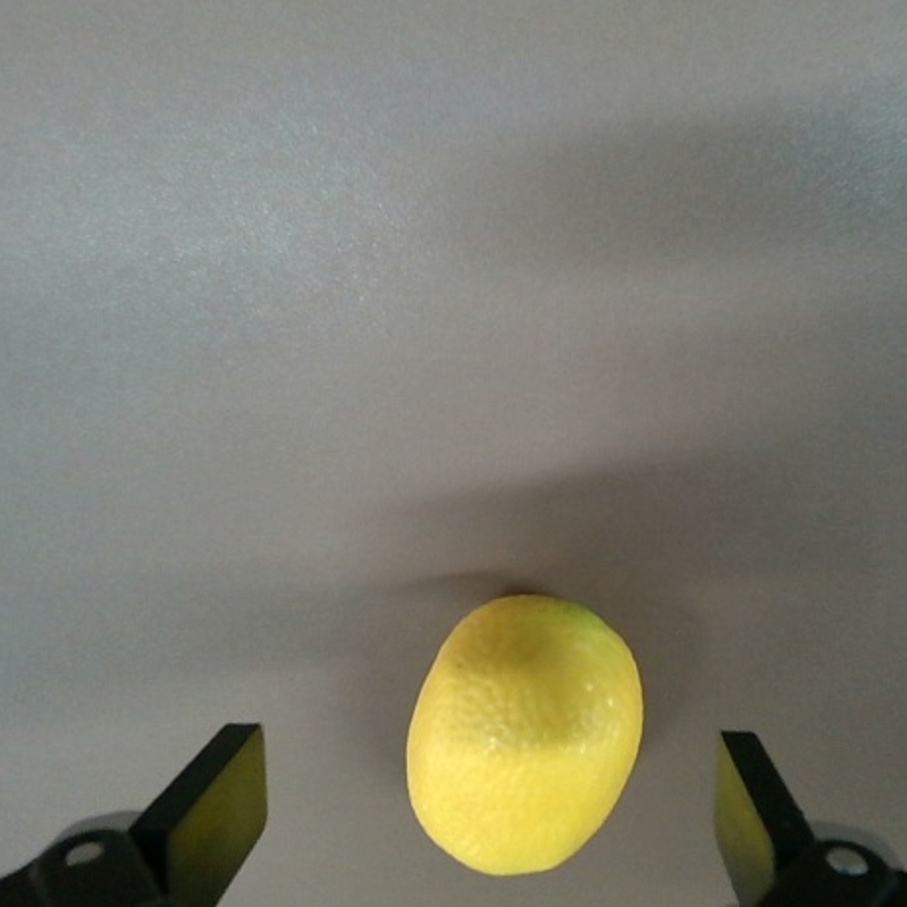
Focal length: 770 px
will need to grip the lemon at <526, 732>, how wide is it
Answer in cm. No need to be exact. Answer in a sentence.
In reality, the lemon at <526, 732> is 6 cm wide.
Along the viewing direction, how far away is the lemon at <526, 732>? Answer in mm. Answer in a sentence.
The lemon at <526, 732> sits 185 mm from the camera.
